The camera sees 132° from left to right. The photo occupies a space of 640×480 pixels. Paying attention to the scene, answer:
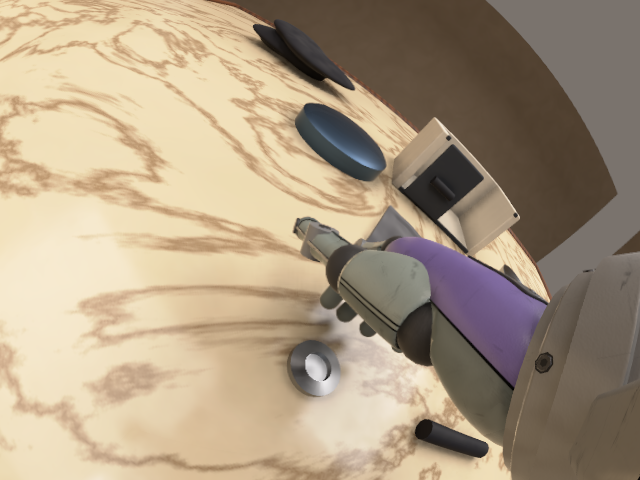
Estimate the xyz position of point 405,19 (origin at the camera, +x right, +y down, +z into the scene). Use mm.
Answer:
(1174, -3027, 2846)

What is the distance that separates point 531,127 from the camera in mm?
3093

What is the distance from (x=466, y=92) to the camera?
3.186m

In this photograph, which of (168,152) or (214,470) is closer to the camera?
(214,470)

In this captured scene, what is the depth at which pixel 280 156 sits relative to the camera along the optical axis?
0.987ft

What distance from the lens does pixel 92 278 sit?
0.378ft

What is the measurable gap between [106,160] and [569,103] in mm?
5064

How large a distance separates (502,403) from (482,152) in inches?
177.76

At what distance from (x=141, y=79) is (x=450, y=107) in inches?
163.54

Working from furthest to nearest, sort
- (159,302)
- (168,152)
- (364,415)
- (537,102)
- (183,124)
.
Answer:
(537,102)
(183,124)
(168,152)
(364,415)
(159,302)

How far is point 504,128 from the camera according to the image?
3269 mm

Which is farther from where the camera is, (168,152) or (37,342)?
(168,152)

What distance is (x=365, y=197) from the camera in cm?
36.3

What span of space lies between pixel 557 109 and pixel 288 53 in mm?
4517

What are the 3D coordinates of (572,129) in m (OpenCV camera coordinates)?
(3.942, -1.725, 2.812)

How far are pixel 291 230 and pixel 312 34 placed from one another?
168.82 inches

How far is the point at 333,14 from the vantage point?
304.9 centimetres

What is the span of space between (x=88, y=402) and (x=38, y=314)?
0.167 feet

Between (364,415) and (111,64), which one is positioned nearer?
(364,415)

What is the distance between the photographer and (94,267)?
4.68 inches

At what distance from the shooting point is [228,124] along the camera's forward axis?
11.06 inches

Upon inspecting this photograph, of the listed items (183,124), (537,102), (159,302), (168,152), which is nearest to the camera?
(159,302)

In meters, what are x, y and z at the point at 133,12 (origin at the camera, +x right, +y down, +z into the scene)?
(-0.392, -0.478, 0.347)
